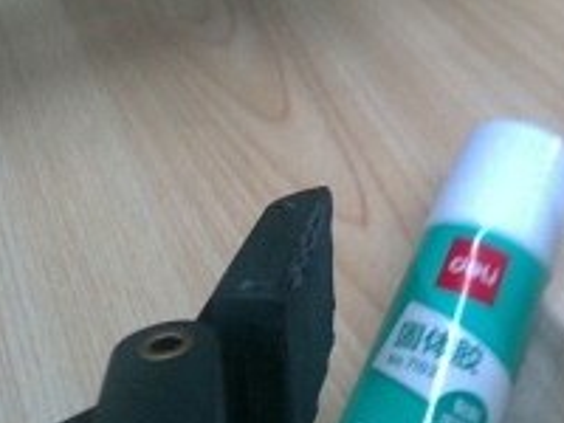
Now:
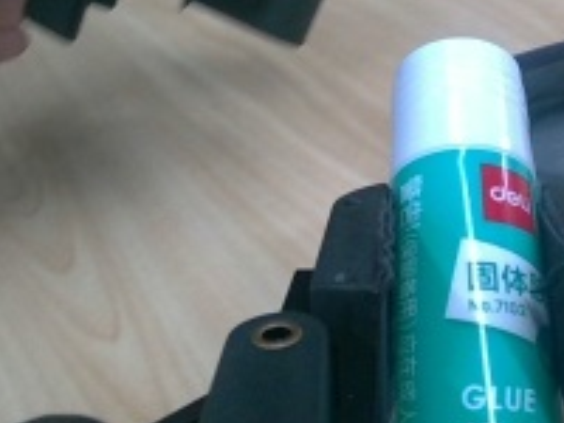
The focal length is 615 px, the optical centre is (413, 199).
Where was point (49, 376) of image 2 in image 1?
hidden
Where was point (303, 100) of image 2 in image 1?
out of view
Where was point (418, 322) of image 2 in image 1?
moved
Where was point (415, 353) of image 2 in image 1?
moved
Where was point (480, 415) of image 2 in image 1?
moved
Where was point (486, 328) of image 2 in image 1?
moved
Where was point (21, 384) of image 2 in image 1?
hidden
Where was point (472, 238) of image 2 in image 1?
moved
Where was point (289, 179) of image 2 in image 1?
out of view
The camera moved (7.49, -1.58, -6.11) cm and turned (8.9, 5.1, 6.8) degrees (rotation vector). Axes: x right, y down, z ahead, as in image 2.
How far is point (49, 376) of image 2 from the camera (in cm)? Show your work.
Match in image 1: hidden, so can't triangulate
Depth by eye ≈ 18.9 cm
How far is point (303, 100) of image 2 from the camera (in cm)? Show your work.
Match in image 1: out of view, so can't triangulate
Depth by eye ≈ 27.2 cm
